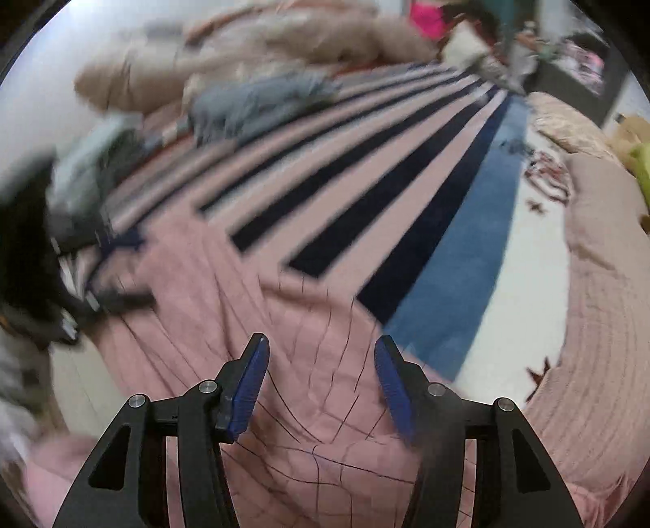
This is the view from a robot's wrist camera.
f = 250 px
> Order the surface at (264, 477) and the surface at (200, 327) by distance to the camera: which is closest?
the surface at (264, 477)
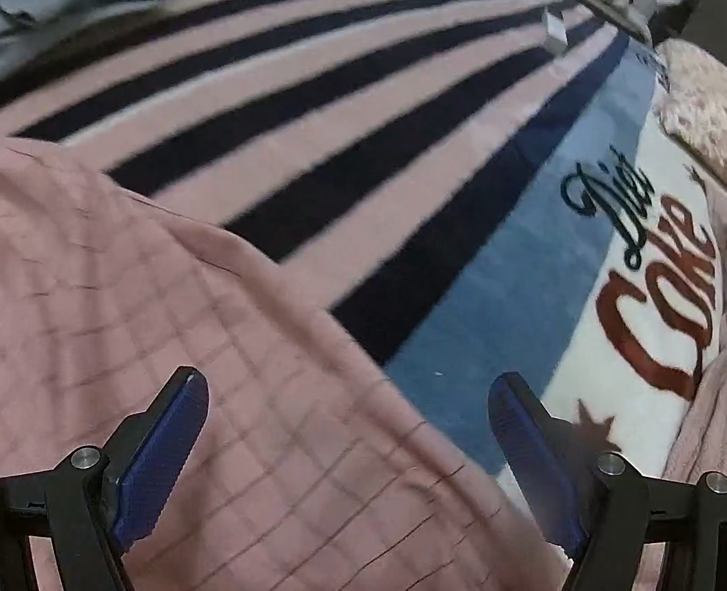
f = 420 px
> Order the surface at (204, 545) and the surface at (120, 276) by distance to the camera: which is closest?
the surface at (204, 545)
